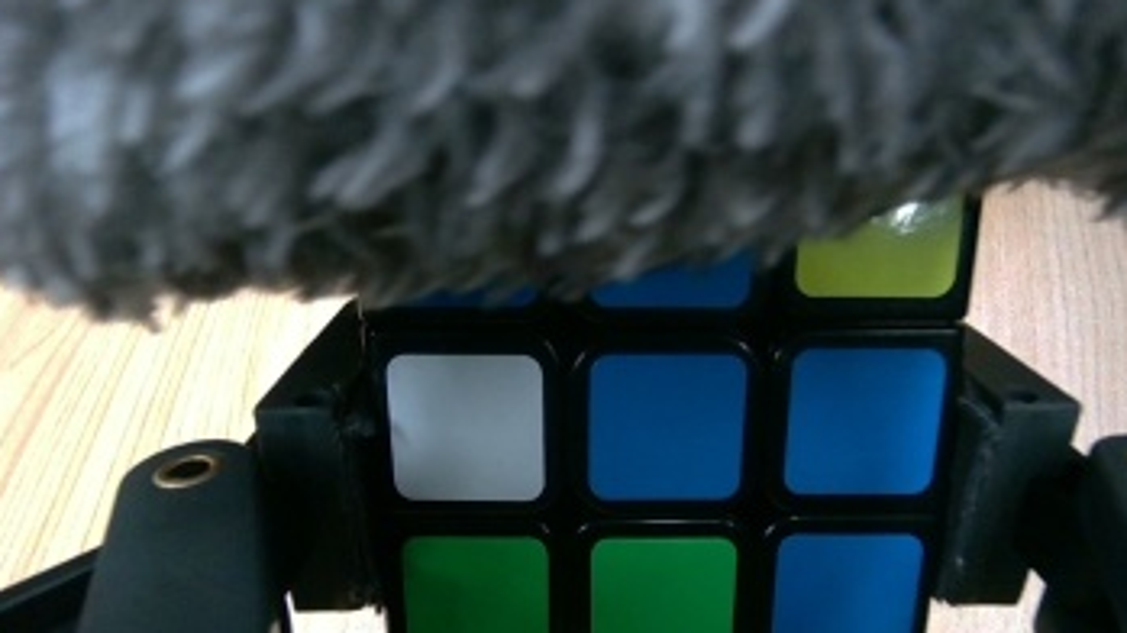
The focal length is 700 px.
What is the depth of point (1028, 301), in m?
0.172
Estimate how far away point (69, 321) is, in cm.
23.0
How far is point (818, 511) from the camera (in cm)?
7.9
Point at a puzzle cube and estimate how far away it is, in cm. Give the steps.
Location: (663, 495)
Edge pixels: (376, 435), (951, 435)
Size in the image = 951 - 376 = 575 px
True size ≈ 6.3 cm
Depth = focal length · true size / size in the image = 700 · 6.3 / 575 = 7.7 cm
